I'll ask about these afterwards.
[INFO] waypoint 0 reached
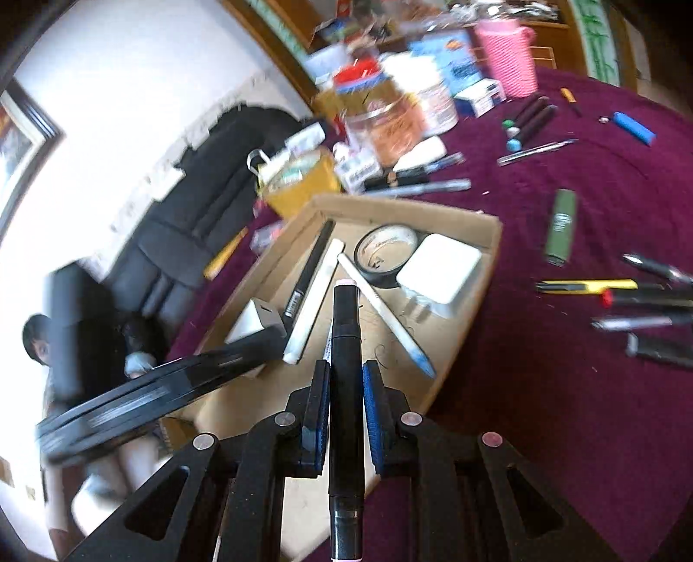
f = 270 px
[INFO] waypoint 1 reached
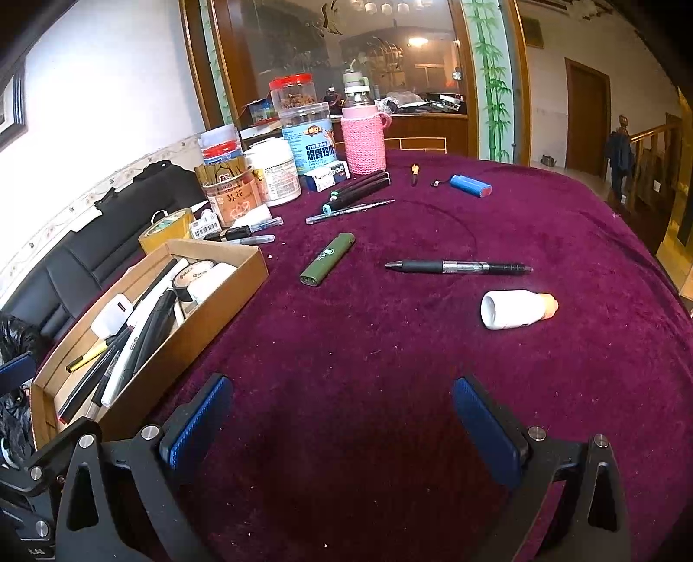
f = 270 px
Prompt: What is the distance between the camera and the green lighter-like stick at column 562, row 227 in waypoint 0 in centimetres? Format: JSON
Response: {"answer_cm": 14.8}

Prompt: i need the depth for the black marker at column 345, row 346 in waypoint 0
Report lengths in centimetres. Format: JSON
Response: {"answer_cm": 12.6}

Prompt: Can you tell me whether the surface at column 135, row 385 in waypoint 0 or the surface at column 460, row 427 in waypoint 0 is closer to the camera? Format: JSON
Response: {"answer": "surface at column 135, row 385 in waypoint 0"}

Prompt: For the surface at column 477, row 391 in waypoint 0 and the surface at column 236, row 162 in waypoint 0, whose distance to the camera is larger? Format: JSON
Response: {"answer": "surface at column 236, row 162 in waypoint 0"}

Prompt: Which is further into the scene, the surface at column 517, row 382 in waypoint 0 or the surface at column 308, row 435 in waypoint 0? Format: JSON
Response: {"answer": "surface at column 517, row 382 in waypoint 0"}

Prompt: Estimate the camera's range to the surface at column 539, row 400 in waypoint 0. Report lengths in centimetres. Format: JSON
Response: {"answer_cm": 11.9}

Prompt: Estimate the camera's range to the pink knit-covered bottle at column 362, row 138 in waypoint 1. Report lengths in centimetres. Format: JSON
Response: {"answer_cm": 42.8}

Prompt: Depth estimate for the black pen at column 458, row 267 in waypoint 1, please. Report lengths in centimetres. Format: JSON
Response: {"answer_cm": 22.3}

